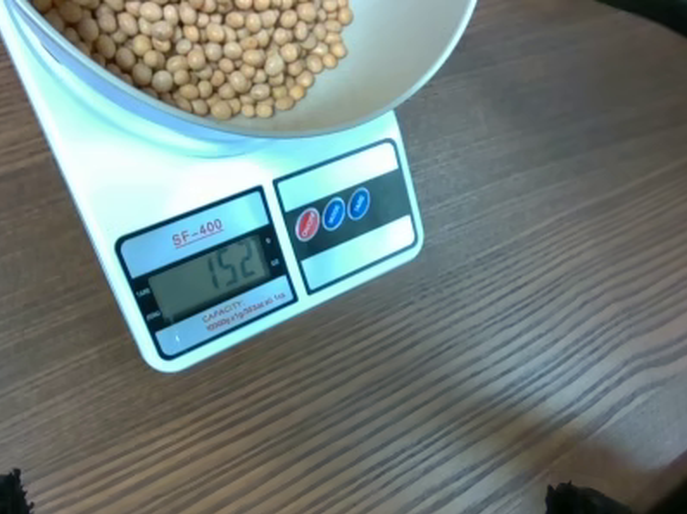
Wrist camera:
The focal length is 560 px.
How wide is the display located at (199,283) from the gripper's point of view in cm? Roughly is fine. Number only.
2
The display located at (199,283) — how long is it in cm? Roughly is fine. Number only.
5
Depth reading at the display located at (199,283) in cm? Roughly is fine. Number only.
24
